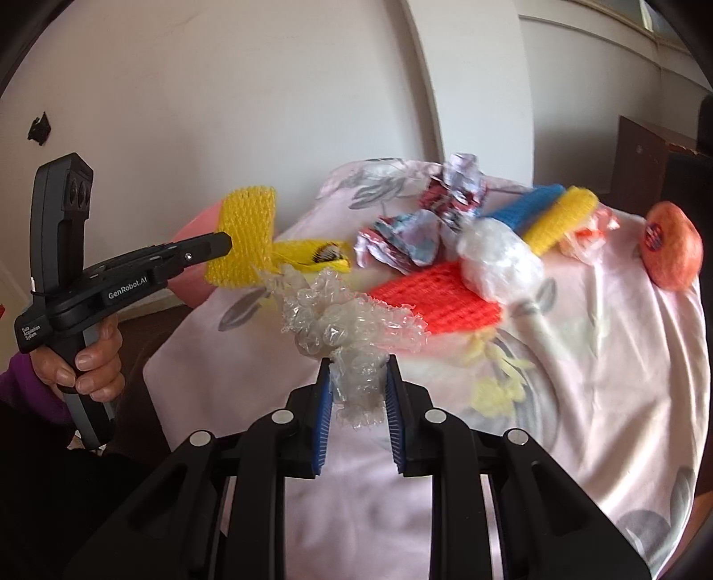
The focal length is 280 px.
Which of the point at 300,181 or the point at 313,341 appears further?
the point at 300,181

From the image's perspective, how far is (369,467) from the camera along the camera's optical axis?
144 mm

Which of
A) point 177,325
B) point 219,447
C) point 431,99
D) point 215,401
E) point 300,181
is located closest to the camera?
point 219,447

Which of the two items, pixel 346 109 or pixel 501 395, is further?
pixel 346 109

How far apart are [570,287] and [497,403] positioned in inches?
4.93

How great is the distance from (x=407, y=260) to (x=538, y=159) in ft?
3.301

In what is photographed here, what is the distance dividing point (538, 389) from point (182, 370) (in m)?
0.315

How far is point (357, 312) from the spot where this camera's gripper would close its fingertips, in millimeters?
28

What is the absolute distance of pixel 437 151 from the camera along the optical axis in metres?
0.721

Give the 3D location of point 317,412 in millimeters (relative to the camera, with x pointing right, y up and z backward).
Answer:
(-13, -39, -83)

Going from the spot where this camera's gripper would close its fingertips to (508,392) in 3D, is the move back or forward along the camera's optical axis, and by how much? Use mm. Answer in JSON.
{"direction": "forward", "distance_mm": 23}

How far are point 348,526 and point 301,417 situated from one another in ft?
0.346

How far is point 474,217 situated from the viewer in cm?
24.8

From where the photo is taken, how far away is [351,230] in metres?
0.321

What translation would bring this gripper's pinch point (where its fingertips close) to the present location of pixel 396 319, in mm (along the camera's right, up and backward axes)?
(18, 24, -6)

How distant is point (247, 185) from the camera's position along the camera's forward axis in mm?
805

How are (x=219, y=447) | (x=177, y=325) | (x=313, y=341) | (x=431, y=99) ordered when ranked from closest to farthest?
(x=219, y=447)
(x=313, y=341)
(x=431, y=99)
(x=177, y=325)

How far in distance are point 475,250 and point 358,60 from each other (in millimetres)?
683

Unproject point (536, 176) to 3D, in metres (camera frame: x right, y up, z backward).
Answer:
(0.728, 0.475, -0.873)

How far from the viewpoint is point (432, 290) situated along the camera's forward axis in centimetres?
20.5

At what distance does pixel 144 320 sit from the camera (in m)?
1.271

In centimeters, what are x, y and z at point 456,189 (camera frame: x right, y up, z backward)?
(10.0, 10.5, -25.3)

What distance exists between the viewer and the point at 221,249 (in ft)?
0.667

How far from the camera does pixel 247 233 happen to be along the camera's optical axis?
0.210 m

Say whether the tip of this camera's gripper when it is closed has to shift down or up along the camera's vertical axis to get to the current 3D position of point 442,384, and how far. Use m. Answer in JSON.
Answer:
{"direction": "down", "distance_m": 0.025}

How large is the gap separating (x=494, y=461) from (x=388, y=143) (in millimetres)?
814
